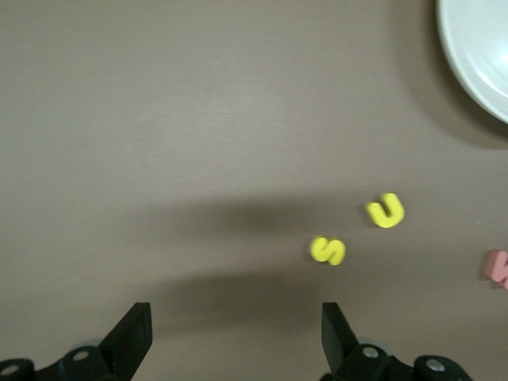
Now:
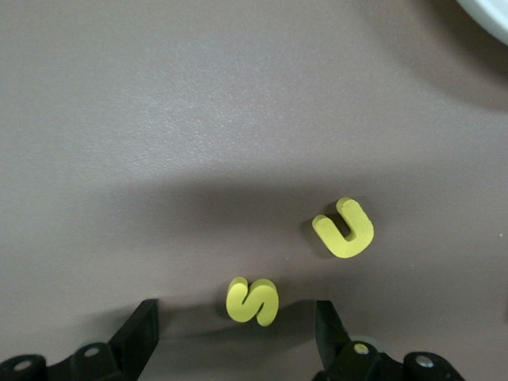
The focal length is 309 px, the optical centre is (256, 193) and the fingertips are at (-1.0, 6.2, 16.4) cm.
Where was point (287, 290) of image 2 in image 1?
[349, 245]
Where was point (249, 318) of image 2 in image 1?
[325, 259]
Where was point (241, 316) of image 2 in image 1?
[320, 258]
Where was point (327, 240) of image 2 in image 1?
[375, 216]
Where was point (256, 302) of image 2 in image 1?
[330, 250]
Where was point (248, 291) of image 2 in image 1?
[326, 243]
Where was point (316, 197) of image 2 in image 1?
[365, 192]
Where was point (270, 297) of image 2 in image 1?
[340, 247]
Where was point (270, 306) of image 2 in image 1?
[339, 253]
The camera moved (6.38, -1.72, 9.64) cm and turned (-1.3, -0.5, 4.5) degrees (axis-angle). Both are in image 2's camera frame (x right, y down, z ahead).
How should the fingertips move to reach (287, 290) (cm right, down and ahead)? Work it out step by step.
Same point in image 1: (349, 245)
Lens distortion: small
With the camera's turn undone = (349, 245) rotated by (1.3, 0.5, -4.5) degrees = (355, 230)
Shift in x = 355 - 287 = 68 px
Pixels from centre = 355 - 256 = 99 px
Depth = (focal length * move right - pixels from centre * move ahead) / shift = (309 * 6.38 - 99 * 9.64) / 68 = (1971.42 - 954.36) / 68 = 1017.06 / 68 = 15.0 cm
Right of the camera = (x - centre x) * depth / focal length = (287 - 256) * 15.0 / 309 = 1.5 cm
Down from the camera = (y - centre y) * depth / focal length = (290 - 193) * 15.0 / 309 = 4.7 cm
Offset = (right, down, depth) - fingertips = (1.5, 4.7, 15.0) - (-1.0, 6.2, 16.4) = (2.5, -1.5, -1.4) cm
Would the fingertips close on that exact spot? maybe
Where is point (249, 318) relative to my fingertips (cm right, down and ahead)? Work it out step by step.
Same point in image 1: (325, 259)
Lens distortion: small
With the camera's turn undone = (325, 259) rotated by (1.3, 0.5, -4.5) degrees = (332, 246)
Shift in x = 332 - 249 = 83 px
Pixels from centre = 332 - 256 = 76 px
Depth = (focal length * move right - pixels from centre * move ahead) / shift = (309 * 6.38 - 76 * 9.64) / 83 = (1971.42 - 732.64) / 83 = 1238.78 / 83 = 14.9 cm
Right of the camera = (x - centre x) * depth / focal length = (249 - 256) * 14.9 / 309 = -0.3 cm
Down from the camera = (y - centre y) * depth / focal length = (318 - 193) * 14.9 / 309 = 6.0 cm
Offset = (right, down, depth) - fingertips = (-0.3, 6.0, 14.9) - (-1.0, 6.2, 16.4) = (0.7, -0.2, -1.5) cm
Would the fingertips close on that exact spot? yes
